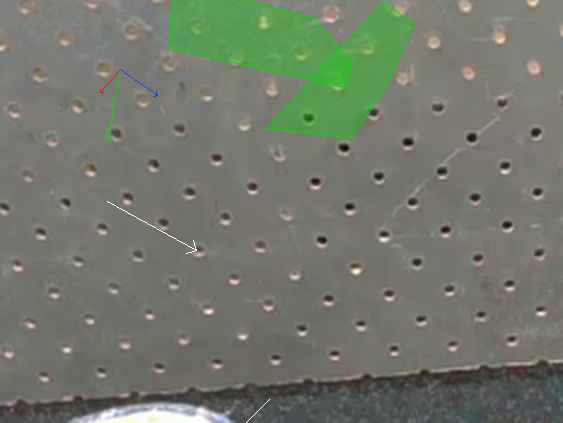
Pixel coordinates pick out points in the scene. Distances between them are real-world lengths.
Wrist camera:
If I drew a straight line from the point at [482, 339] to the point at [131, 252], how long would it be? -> 15.4 centimeters.
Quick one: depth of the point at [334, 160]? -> 32.2 centimeters.
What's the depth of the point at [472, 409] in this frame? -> 32.0 centimeters.
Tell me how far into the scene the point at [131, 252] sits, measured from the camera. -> 34.6 centimeters.
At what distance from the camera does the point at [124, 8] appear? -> 31.8 centimeters.
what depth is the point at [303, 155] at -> 32.3 centimeters.
